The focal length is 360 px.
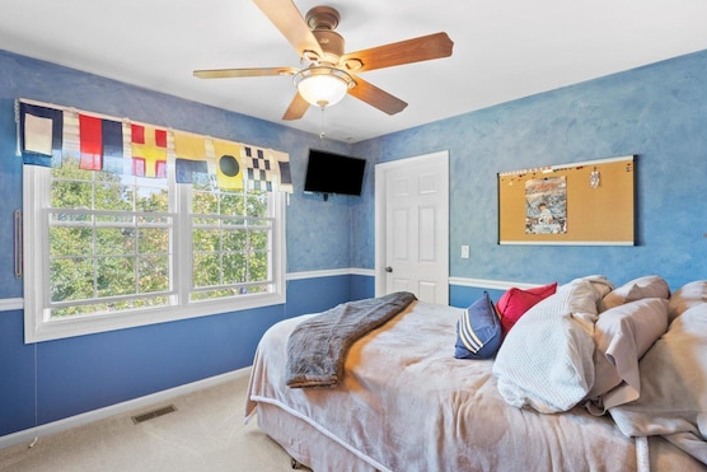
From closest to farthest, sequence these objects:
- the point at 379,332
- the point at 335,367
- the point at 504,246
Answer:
the point at 335,367, the point at 379,332, the point at 504,246

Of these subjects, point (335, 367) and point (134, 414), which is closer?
point (335, 367)

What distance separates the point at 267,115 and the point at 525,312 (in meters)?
2.81

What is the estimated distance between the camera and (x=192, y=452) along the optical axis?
7.05ft

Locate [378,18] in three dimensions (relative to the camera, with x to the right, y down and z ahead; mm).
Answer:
(128, -1162, 1951)

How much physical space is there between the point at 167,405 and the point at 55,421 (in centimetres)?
69

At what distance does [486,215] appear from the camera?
3.38m

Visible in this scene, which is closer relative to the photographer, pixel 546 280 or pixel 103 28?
pixel 103 28

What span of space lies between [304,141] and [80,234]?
2257 mm

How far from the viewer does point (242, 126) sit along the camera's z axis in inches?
134

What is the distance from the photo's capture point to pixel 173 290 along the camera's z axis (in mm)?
2953

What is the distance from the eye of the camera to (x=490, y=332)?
1.67m

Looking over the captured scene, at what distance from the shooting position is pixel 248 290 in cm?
351

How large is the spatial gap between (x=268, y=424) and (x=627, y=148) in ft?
10.1

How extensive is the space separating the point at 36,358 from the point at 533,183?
3876mm

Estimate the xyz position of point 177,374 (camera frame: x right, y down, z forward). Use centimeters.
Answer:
(-146, 115, 291)

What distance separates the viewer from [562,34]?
2.17 metres

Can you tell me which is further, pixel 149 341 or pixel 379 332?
pixel 149 341

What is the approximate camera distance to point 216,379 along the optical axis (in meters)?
3.15

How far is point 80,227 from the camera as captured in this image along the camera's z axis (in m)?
2.50

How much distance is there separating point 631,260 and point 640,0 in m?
1.65

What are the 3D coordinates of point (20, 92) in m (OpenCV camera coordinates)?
(-2.14, -0.92, 2.23)

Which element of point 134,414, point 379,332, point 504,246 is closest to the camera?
point 379,332
